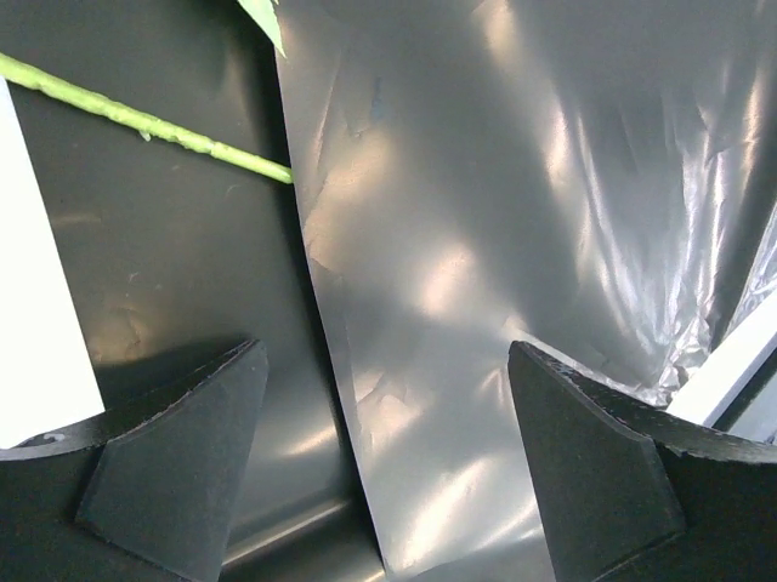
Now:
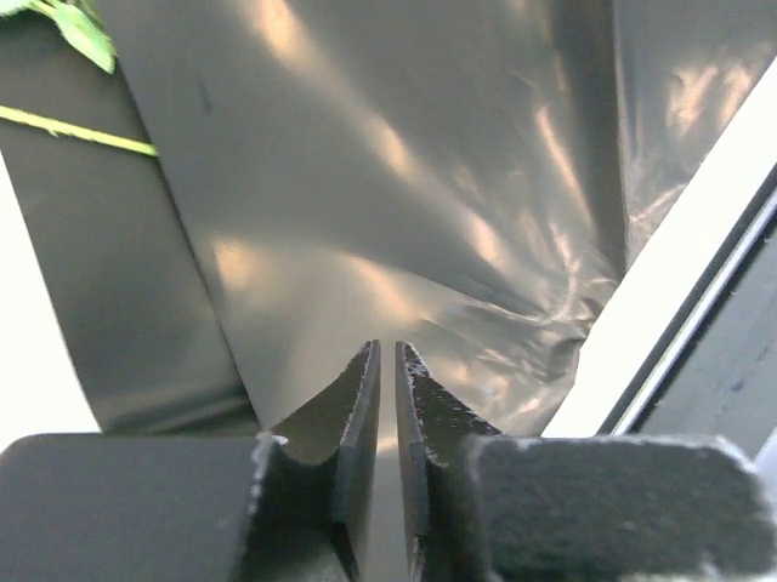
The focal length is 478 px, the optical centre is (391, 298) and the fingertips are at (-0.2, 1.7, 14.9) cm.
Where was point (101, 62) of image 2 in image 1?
[266, 27]
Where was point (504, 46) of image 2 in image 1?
[704, 80]
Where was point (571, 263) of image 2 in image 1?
[679, 333]
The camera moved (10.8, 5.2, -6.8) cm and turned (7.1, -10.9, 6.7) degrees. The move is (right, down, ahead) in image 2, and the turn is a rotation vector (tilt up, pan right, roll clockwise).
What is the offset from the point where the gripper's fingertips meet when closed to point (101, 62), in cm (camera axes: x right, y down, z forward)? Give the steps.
Same point in image 1: (266, 27)
Lens distortion: small
Corrected for the turn = (266, 27) rotated by (-7.1, 10.9, -6.7) degrees = (339, 118)
Parallax in x = 339 - 101 = 238 px
Pixels from centre = 339 - 391 = -52 px
Depth = (focal length * move right - pixels from centre * move ahead) / parallax = (478 * 10.8 - (-52) * (-6.8)) / 238 = (5162.4 - 353.6) / 238 = 4808.8 / 238 = 20.2 cm
Right of the camera ~ -12.4 cm
Down from the camera ~ -10.1 cm
From the fingertips = (right, down, depth) - fingertips = (-12.4, -10.1, 20.2) - (-0.2, 1.7, 14.9) = (-12.2, -11.8, 5.3) cm
Is that point where the fingertips would close? no
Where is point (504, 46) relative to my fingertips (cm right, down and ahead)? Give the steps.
Same point in image 1: (704, 80)
Lens distortion: small
Corrected for the turn = (704, 80) rotated by (-7.1, 10.9, -6.7) degrees = (801, 78)
Parallax in x = 801 - 504 = 297 px
Pixels from centre = 801 - 391 = 410 px
Depth = (focal length * move right - pixels from centre * move ahead) / parallax = (478 * 10.8 - 410 * (-6.8)) / 297 = (5162.4 - (-2788)) / 297 = 7950.4 / 297 = 26.8 cm
Right of the camera ~ 6.4 cm
Down from the camera ~ -14.3 cm
From the fingertips = (right, down, depth) - fingertips = (6.4, -14.3, 26.8) - (-0.2, 1.7, 14.9) = (6.6, -16.0, 11.9) cm
Is that point where the fingertips would close? no
